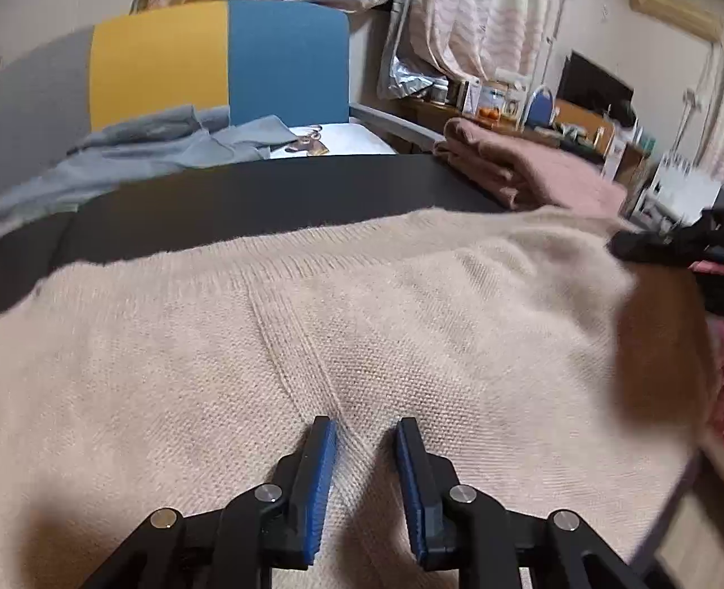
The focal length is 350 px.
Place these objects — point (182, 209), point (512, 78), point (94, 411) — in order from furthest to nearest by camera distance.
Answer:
point (512, 78), point (182, 209), point (94, 411)

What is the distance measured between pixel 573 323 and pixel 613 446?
7.4 centimetres

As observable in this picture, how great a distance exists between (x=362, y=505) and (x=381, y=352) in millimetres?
60

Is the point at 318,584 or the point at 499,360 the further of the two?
the point at 499,360

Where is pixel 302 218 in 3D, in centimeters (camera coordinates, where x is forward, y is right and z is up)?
(31.0, -5.4, 7.1)

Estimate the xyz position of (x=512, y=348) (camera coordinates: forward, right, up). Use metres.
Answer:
(0.151, 0.071, -0.024)

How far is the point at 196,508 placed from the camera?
8.3 centimetres

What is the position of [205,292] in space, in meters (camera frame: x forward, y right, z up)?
(0.162, -0.078, 0.002)

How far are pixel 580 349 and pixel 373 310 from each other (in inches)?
4.40

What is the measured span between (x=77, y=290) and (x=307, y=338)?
15.0cm

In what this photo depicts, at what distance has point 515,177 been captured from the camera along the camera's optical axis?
41.6 centimetres

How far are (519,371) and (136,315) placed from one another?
18.5 cm

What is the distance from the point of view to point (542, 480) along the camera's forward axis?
0.10 metres

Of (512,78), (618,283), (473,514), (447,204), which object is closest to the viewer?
(473,514)

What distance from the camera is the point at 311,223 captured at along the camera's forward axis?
304 millimetres

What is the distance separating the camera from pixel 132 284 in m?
0.17

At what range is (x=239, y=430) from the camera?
108mm

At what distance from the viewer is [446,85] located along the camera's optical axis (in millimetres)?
1195

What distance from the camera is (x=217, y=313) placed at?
0.15 metres

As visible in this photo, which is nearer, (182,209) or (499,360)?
(499,360)

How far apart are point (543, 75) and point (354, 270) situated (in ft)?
6.81

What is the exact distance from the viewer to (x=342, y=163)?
457 mm

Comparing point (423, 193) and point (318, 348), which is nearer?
point (318, 348)
